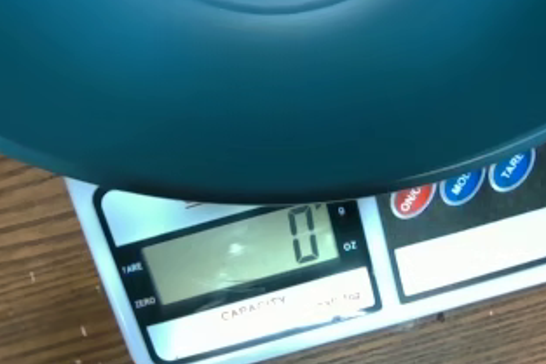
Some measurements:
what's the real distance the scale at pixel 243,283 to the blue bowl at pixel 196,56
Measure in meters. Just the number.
0.063

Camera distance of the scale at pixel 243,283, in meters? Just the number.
0.160

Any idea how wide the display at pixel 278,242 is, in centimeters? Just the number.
1.7

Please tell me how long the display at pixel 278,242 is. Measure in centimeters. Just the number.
5.2

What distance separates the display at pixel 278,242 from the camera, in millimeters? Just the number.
158

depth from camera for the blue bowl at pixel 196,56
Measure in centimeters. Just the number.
13.0

